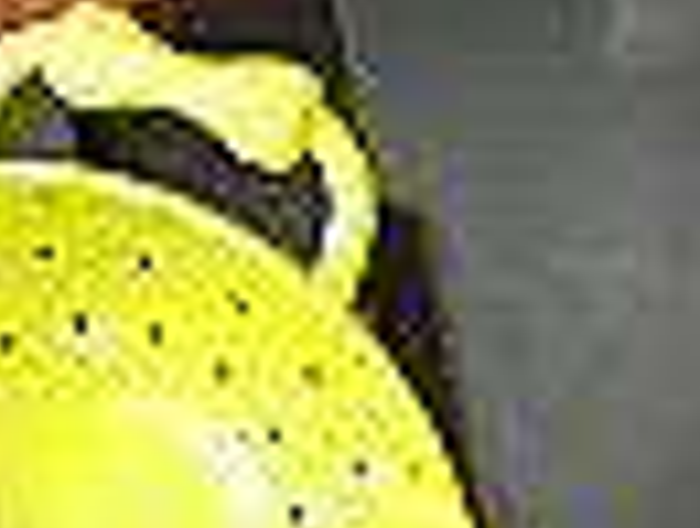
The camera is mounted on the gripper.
Of the two, the spot at (242,37) and the spot at (619,382), the one nearest the camera is the spot at (619,382).
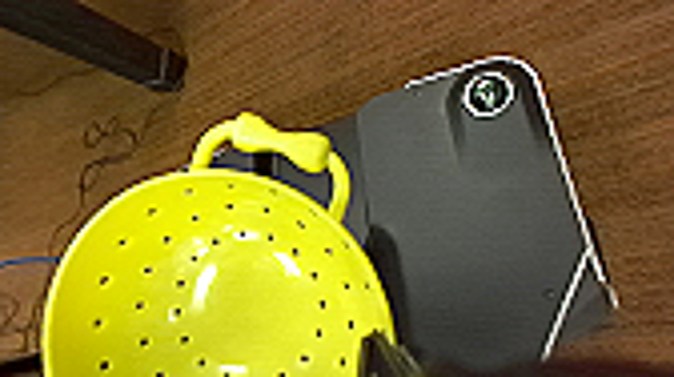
Of the two, the spot at (555,54) and the spot at (563,250), the one nearest the camera is the spot at (563,250).
